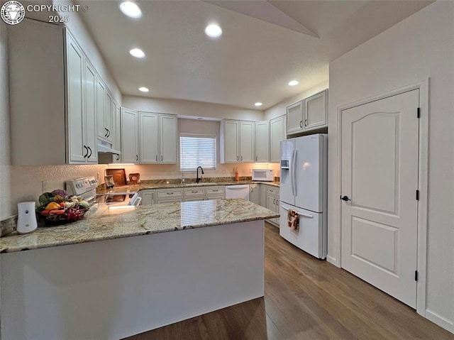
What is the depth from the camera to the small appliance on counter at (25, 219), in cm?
131.2
